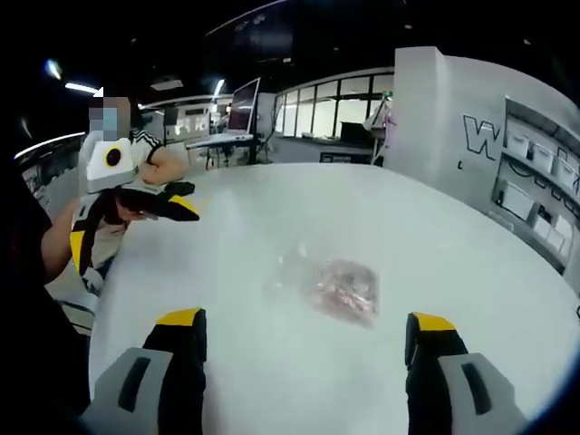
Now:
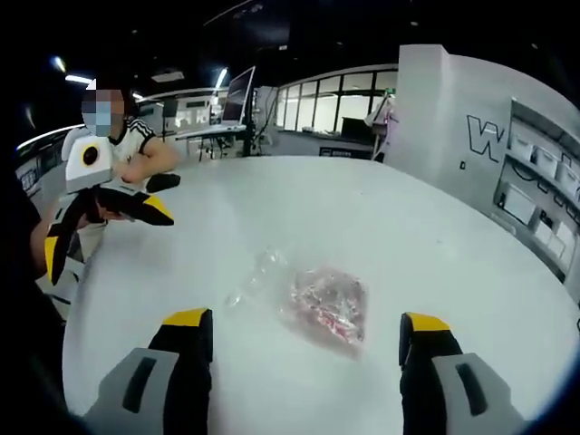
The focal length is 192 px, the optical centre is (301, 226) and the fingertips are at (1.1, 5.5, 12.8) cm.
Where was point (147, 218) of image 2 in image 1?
[172, 215]
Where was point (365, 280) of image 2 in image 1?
[375, 269]
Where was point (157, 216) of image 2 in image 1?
[183, 212]
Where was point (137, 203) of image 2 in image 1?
[161, 201]
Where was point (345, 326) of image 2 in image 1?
[363, 303]
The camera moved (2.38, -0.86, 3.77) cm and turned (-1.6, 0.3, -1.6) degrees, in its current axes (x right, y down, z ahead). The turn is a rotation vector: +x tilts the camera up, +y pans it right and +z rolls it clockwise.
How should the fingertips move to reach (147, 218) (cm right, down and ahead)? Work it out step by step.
In image 1: (172, 215)
Lens distortion: too large to triangulate
Depth ≈ 18.9 cm
Right of the camera ≈ -20.0 cm
Down from the camera ≈ -0.9 cm
Offset = (right, down, depth) − fingertips = (-20.0, -0.9, 18.9) − (1.1, 5.5, 12.8) = (-21.1, -6.4, 6.1) cm
Between the fingers? no
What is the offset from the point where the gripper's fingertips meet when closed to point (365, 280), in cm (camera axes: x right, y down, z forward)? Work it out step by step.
In image 1: (375, 269)
Lens distortion: small
Corrected for the turn = (375, 269) rotated by (1.6, -0.3, 1.6) degrees = (372, 265)
Parallax in y = 265 − 280 = -15 px
Pixels from centre = 265 − 226 = 39 px
Depth = (focal length × move down − pixels from centre × move ahead) / parallax = (192 × (-0.86) − 39 × 3.77) / (-15) = (-165.12 − 147.03) / (-15) = -312.15 / (-15) = 20.8 cm
Right of the camera ≈ 7.5 cm
Down from the camera ≈ 6.3 cm
Offset = (right, down, depth) − fingertips = (7.5, 6.3, 20.8) − (1.1, 5.5, 12.8) = (6.4, 0.8, 8.0) cm
Between the fingers? no
